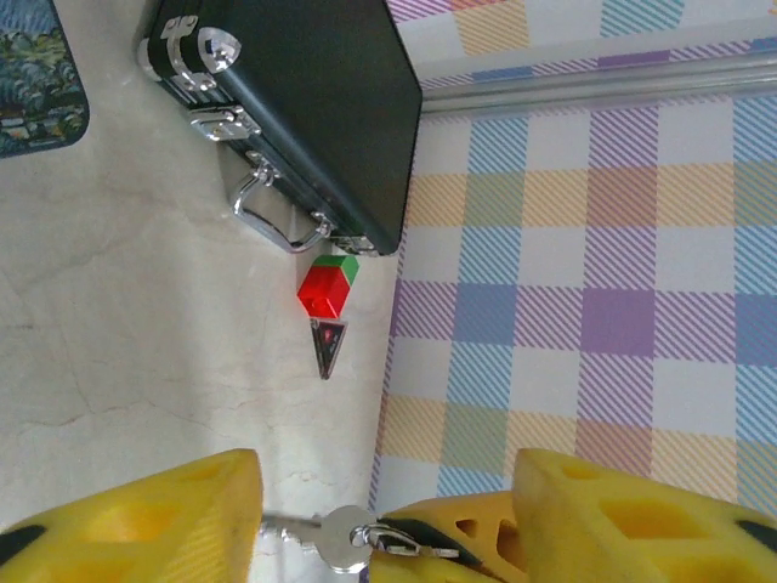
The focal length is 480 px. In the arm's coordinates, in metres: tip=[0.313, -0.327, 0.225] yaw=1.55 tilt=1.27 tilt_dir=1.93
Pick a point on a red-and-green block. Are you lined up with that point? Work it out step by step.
Red-and-green block: pixel (327, 284)
Where the gripper would land, going straight down: left of the image
Error right in the image ≈ 0.316 m
Error up in the image ≈ 0.011 m
Image right, in the arm's axes = (cos(yaw), sin(yaw)) = (cos(1.55), sin(1.55)) = (0.021, 1.000)
Image up, in the arm's axes = (-sin(yaw), cos(yaw)) = (-1.000, 0.021)
Move = error right × image right + error up × image up = 0.316 × (0.021, 1.000) + 0.011 × (-1.000, 0.021) = (-0.004, 0.316) m
Goal = tip + move = (0.313, -0.327) + (-0.004, 0.316) = (0.309, -0.011) m
Length of the move = √((-0.004)² + 0.316²) = 0.316 m
Lined up (within 0.02 m)? 0.316 ≥ 0.02, so no
